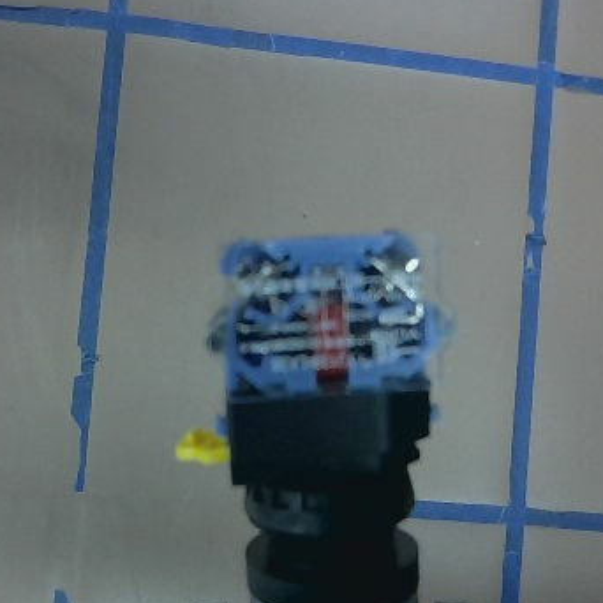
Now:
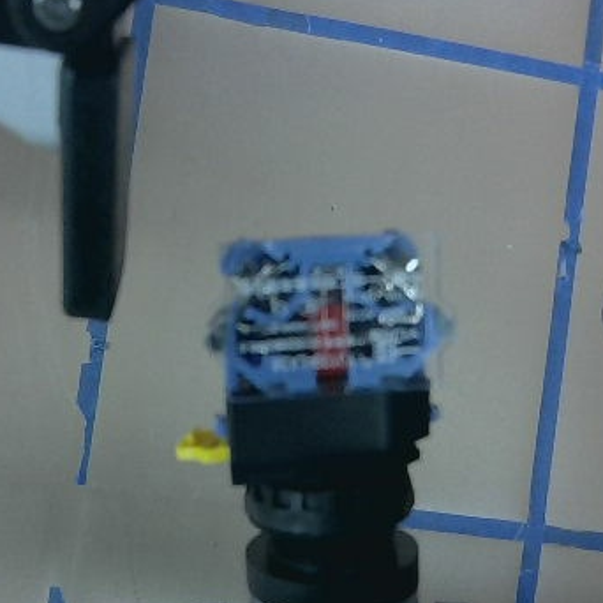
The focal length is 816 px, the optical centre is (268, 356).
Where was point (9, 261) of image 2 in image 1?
[0, 284]
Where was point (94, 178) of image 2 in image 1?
moved
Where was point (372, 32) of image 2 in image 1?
[334, 47]
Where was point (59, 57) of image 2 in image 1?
moved
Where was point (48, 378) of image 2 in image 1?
[43, 392]
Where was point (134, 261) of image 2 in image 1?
[119, 277]
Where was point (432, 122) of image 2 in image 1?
[396, 129]
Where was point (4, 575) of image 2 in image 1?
[10, 581]
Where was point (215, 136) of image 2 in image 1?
[190, 154]
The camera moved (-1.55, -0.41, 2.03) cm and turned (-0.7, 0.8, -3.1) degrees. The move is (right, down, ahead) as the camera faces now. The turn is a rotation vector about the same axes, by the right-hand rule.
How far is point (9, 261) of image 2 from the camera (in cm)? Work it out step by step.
In image 1: (0, 284)
Lens distortion: small
With the camera's turn undone = (0, 284) rotated by (0.7, -0.8, 3.1) degrees = (-8, 259)
Disparity in x = -8 - 9 = -17 px
Pixels from centre = -8 - 268 = -276 px
Depth = (focal length * move right - pixels from centre * move ahead) / disparity = (816 * (-1.55) - (-276) * 2.03) / (-17) = (-1264.8 - (-560.28)) / (-17) = -704.52 / (-17) = 41.4 cm
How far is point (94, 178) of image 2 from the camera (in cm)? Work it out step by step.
In image 1: it moved, so can't triangulate
Estimated depth: about 12.0 cm
